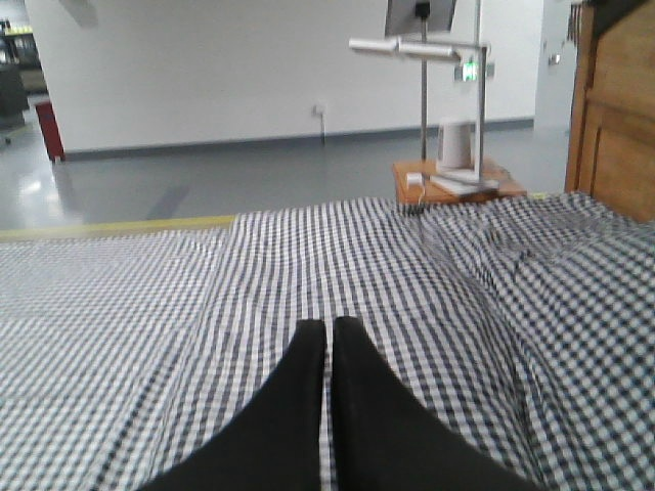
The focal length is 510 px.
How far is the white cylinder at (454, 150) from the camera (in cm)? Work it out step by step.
Real size ≈ 16.5 cm
Endpoints: (454, 122), (454, 168)
Size in the image = 168 - 122 = 46 px
Depth = focal length × real size / size in the image = 510 × 16.5 / 46 = 182.9 cm
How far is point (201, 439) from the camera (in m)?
0.63
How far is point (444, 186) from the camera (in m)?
1.70
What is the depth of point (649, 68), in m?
1.12
